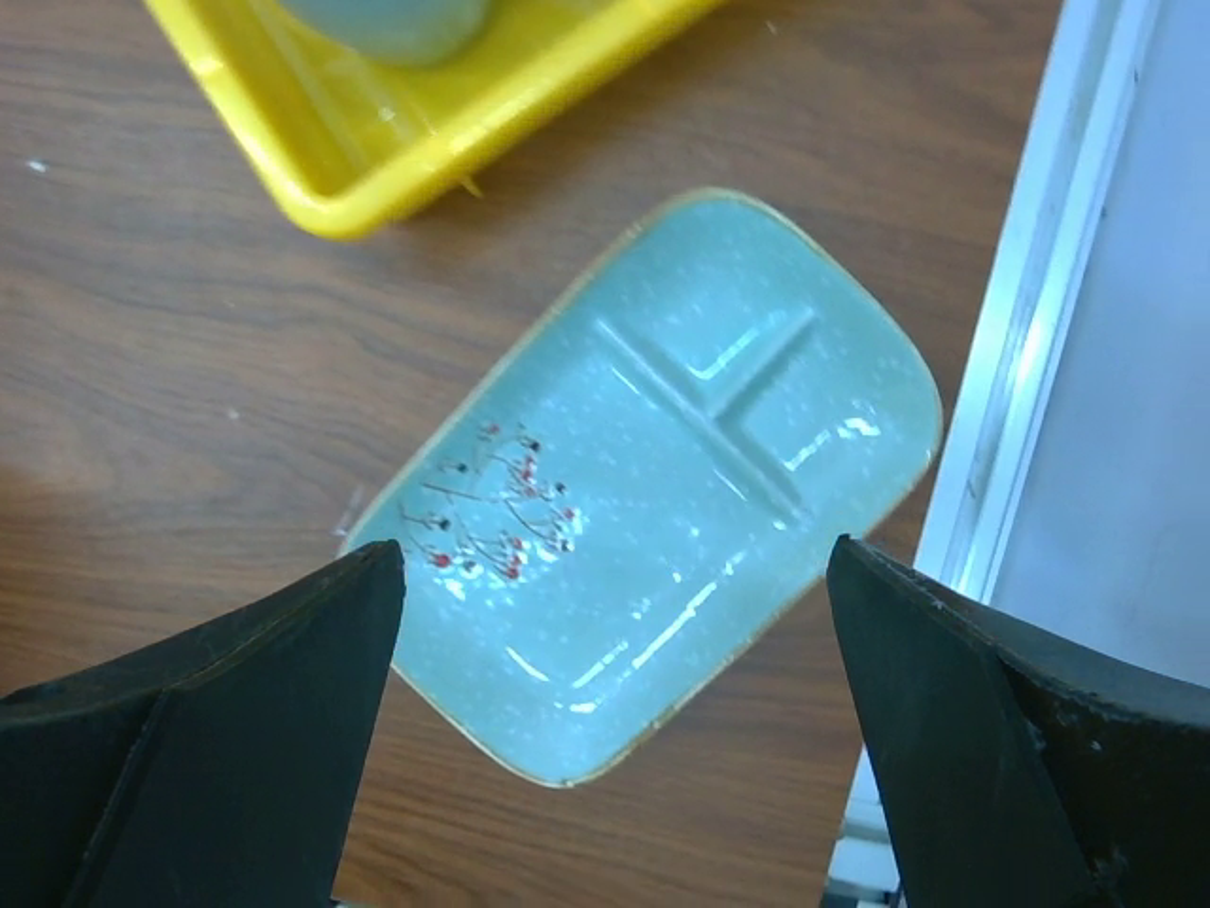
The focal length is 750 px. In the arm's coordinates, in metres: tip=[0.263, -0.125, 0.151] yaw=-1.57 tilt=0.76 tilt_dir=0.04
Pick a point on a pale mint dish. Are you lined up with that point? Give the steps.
Pale mint dish: pixel (757, 454)
Where the gripper would land if lowered straight down: (630, 472)
Offset right in the image ≈ 0.048 m
Offset up in the image ≈ 0.007 m
Image right, in the arm's axes = (cos(yaw), sin(yaw)) = (cos(-1.57), sin(-1.57)) = (0.001, -1.000)
Image up, in the arm's axes = (-sin(yaw), cos(yaw)) = (1.000, 0.001)
Move = offset right × image right + offset up × image up = 0.048 × (0.001, -1.000) + 0.007 × (1.000, 0.001) = (0.007, -0.048) m
Target = tip + move = (0.263, -0.125) + (0.007, -0.048) = (0.270, -0.173) m
Length of the move = √(0.007² + (-0.048)²) = 0.049 m
Lined up (within 0.02 m)? 0.049 ≥ 0.02, so no
